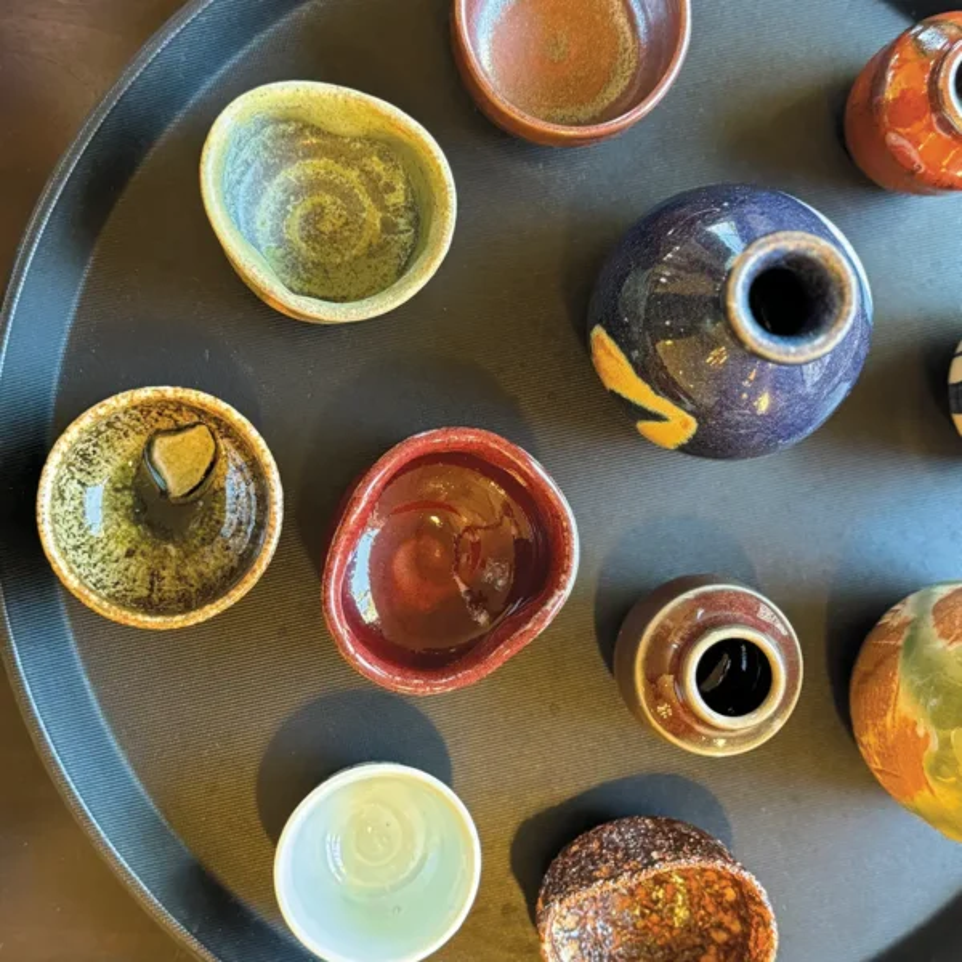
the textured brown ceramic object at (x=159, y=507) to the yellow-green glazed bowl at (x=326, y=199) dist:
0.100 m
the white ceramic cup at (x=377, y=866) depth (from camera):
0.408 m
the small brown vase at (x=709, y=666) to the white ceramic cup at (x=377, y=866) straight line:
0.111 m
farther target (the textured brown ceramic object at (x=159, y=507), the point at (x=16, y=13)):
The point at (x=16, y=13)
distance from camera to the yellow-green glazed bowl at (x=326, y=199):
0.409 m
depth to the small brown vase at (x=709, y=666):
0.393 m
